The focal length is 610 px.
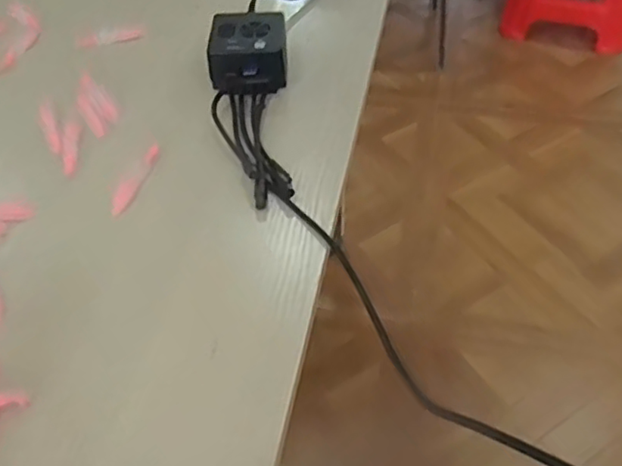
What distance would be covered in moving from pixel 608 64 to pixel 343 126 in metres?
1.51

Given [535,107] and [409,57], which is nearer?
[535,107]

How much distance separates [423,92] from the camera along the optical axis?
1.84 meters

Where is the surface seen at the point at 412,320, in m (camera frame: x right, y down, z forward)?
(0.216, 0.185, 1.305)

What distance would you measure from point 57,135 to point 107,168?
7.1cm

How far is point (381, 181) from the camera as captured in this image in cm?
159.7

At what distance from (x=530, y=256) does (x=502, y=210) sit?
148mm

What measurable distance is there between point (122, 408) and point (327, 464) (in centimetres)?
71.4

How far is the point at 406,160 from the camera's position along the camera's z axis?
1.62 metres

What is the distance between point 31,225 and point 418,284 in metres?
0.99

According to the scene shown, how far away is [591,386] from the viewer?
118.0cm

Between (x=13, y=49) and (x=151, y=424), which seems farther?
(x=13, y=49)

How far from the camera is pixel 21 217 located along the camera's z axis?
488 millimetres

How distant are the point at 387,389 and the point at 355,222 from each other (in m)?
0.50

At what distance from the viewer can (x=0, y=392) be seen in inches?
14.83

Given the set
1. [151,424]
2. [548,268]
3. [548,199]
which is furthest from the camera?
[548,199]

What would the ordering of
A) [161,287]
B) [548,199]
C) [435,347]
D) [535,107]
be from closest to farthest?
[161,287]
[435,347]
[548,199]
[535,107]

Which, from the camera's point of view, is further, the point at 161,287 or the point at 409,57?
the point at 409,57

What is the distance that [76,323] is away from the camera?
0.42 meters

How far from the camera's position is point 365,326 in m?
1.23

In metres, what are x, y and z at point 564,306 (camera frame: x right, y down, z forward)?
(0.528, 0.151, 1.279)

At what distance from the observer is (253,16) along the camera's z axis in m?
0.62

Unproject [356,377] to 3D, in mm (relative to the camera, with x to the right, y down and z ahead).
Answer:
(83, 269, 1145)
